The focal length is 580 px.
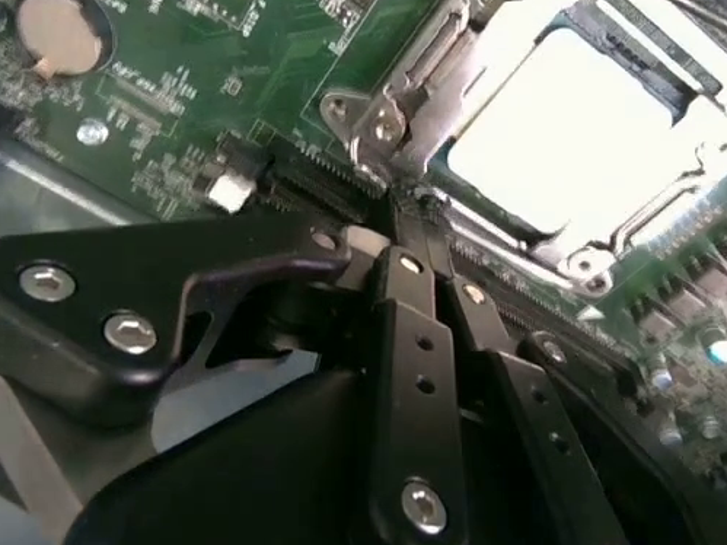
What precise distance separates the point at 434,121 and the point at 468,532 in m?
0.10

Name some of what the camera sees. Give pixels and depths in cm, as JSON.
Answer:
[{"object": "grey cover", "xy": [485, 18], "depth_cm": 12.8}, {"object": "pale cpu", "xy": [567, 128], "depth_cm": 13.9}]

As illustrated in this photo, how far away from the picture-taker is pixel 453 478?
69 mm

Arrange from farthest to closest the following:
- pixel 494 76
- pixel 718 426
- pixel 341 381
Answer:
1. pixel 718 426
2. pixel 494 76
3. pixel 341 381

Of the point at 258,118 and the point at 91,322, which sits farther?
the point at 258,118

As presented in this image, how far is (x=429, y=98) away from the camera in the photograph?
0.14m

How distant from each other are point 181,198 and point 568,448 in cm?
12.9

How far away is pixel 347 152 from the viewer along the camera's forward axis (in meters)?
0.15

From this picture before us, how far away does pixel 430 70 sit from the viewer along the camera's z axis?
0.14m

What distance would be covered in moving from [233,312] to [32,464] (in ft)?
0.15

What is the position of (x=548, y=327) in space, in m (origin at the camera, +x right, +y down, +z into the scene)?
(0.059, 0.017, 0.186)

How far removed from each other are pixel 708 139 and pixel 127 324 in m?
0.14

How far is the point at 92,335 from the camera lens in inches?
2.66

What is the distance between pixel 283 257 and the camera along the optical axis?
0.10 m

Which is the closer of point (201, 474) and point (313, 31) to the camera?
point (201, 474)

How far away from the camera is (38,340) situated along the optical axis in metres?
0.07

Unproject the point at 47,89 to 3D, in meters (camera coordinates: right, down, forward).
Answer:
(-0.085, -0.049, 0.153)

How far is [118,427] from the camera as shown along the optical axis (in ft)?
0.23
